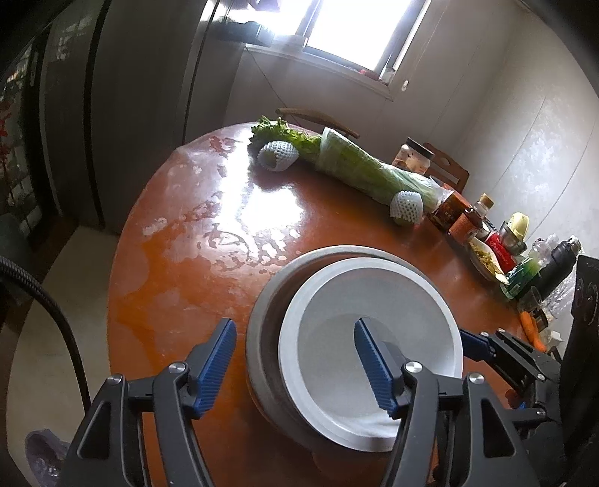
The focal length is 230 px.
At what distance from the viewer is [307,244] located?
0.276m

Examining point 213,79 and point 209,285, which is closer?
point 209,285

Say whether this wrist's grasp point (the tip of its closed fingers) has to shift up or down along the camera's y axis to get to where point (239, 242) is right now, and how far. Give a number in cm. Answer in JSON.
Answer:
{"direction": "up", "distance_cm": 5.5}

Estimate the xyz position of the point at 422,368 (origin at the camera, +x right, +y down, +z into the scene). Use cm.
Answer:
(4.8, 4.1, 7.2)

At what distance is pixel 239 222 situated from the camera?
0.259m

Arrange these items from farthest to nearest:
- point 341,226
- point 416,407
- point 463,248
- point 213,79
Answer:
point 213,79, point 463,248, point 341,226, point 416,407

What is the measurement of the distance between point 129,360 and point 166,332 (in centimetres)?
3.9

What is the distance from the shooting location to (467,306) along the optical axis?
323mm

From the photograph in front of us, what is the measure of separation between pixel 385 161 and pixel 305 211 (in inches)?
52.03

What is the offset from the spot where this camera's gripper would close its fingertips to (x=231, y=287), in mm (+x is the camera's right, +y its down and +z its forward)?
(-59, -11, 69)

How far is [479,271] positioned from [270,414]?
0.567m

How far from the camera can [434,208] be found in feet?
1.393

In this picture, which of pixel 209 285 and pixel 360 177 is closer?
pixel 209 285

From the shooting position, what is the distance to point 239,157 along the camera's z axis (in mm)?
368

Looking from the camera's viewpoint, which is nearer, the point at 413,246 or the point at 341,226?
the point at 341,226

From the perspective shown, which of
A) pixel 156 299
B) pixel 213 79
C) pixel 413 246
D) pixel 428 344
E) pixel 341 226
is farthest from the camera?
pixel 213 79

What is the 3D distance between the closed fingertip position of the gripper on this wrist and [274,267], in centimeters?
11.0

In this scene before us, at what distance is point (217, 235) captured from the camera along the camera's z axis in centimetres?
23.3

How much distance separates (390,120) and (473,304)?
1276 millimetres

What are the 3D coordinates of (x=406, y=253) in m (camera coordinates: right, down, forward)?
(0.178, -0.013, 0.346)

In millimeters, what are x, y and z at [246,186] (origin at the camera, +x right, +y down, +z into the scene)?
(-74, -107, 312)

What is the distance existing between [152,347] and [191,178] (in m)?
0.236

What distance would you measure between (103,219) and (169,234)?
117.4cm

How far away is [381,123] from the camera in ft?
3.824

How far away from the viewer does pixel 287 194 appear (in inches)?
13.21

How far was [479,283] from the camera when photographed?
401mm

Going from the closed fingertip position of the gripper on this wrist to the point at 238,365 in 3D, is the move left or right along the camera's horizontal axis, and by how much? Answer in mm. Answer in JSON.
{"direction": "left", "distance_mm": 45}
